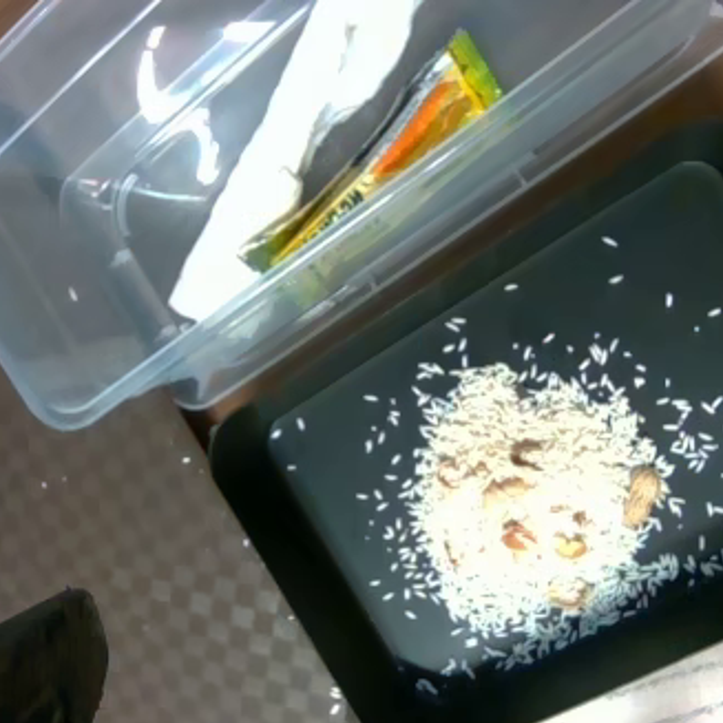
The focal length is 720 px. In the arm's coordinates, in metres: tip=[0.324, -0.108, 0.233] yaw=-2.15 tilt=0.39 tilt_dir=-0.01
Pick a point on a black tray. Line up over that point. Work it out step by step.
Black tray: pixel (686, 224)
Spot straight below the gripper: (566, 421)
Error right in the picture ≈ 0.050 m
Error up in the picture ≈ 0.086 m
Picture right, in the arm's axes = (cos(yaw), sin(yaw)) = (cos(-2.15), sin(-2.15)) = (-0.547, -0.837)
Picture up, in the arm's axes = (-sin(yaw), cos(yaw)) = (0.837, -0.547)
Move = error right × picture right + error up × picture up = 0.050 × (-0.547, -0.837) + 0.086 × (0.837, -0.547) = (0.045, -0.089) m
New position = tip + move = (0.324, -0.108) + (0.045, -0.089) = (0.369, -0.197) m
Length of the move = √(0.045² + (-0.089)²) = 0.100 m
Lined up before the move (within 0.02 m)? 0.100 ≥ 0.02, so no
